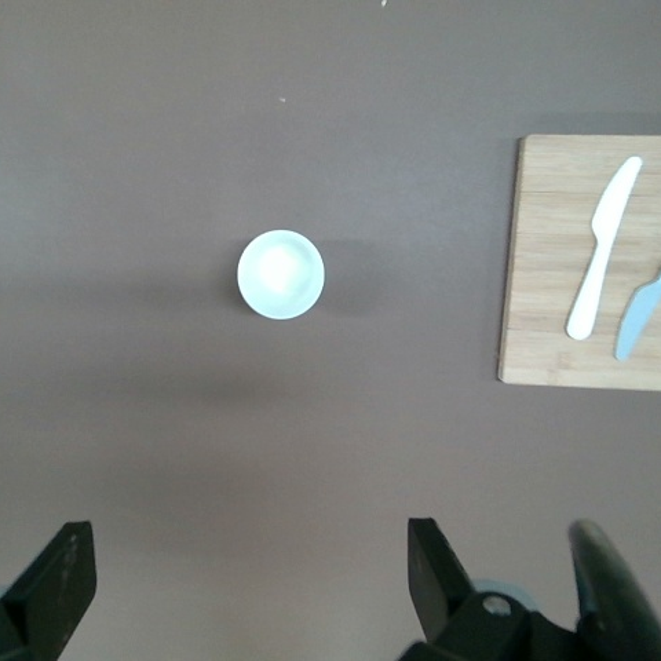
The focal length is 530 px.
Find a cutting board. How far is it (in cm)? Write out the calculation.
Position in the image: (565, 171)
Edges: (610, 388), (613, 137)
Size in pixels = sqrt((613 - 610)^2 + (388 - 137)^2) = 251 px
Physical size ≈ 23.7 cm
Depth = focal length * physical size / size in pixels = 530 * 23.7 / 251 = 50.0 cm
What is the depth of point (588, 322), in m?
0.508
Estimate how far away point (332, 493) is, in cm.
57.6
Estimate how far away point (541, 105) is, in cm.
49.6
